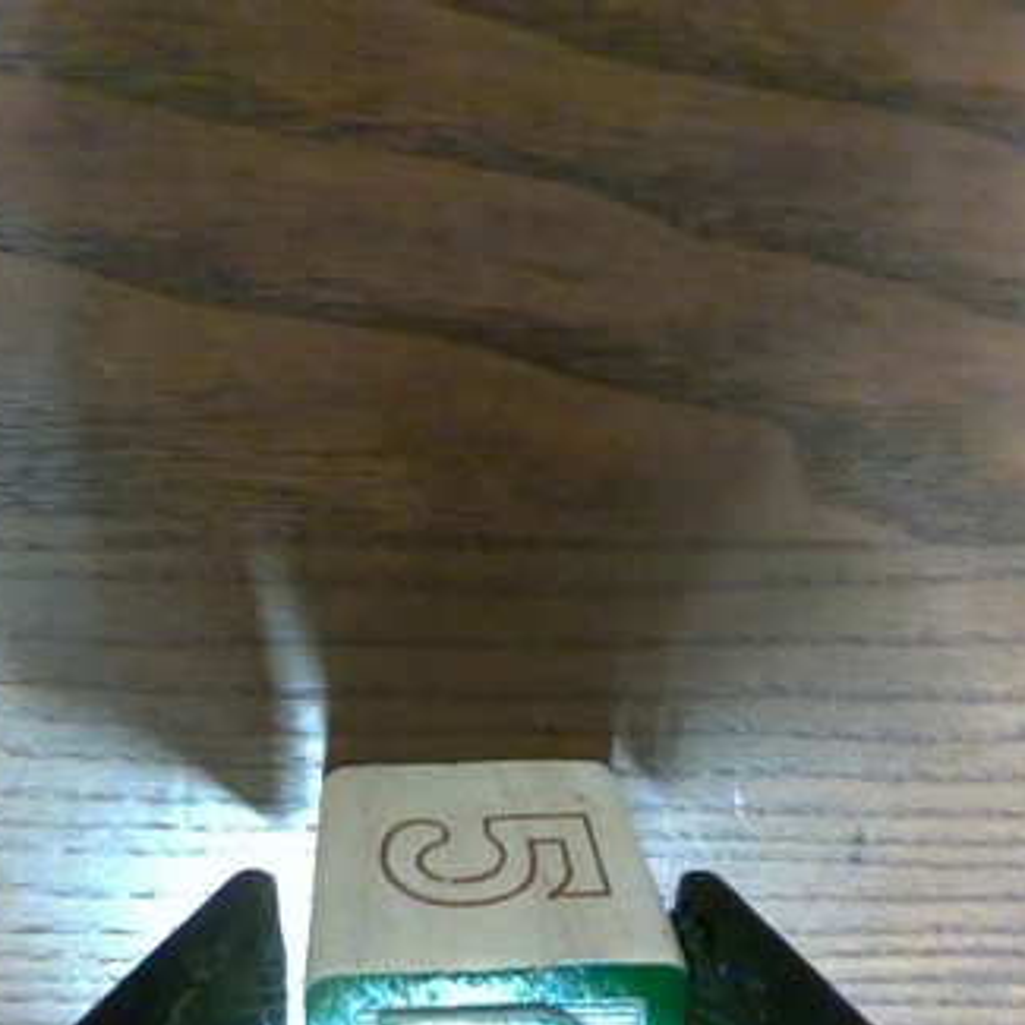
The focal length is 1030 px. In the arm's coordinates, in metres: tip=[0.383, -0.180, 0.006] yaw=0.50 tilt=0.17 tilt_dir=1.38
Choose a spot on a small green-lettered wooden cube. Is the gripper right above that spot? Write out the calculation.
Small green-lettered wooden cube: pixel (496, 998)
Going straight down, the gripper lands at: (454, 931)
Error right in the picture ≈ 0.002 m
Error up in the picture ≈ 0.007 m, ignoring height (the point only appears below the landing spot because of the viewpoint)
Picture right, in the arm's axes = (cos(yaw), sin(yaw)) = (cos(0.50), sin(0.50)) = (0.878, 0.479)
Picture up, in the arm's axes = (-sin(yaw), cos(yaw)) = (-0.479, 0.878)
Move = error right * picture right + error up * picture up = 0.002 * (0.878, 0.479) + 0.007 * (-0.479, 0.878) = (-0.002, 0.007) m
Target = tip + move = (0.383, -0.180) + (-0.002, 0.007) = (0.381, -0.173) m
Length of the move = sqrt((-0.002)^2 + 0.007^2) = 0.007 m
Lined up (within 0.02 m)? 0.007 < 0.02, so yes
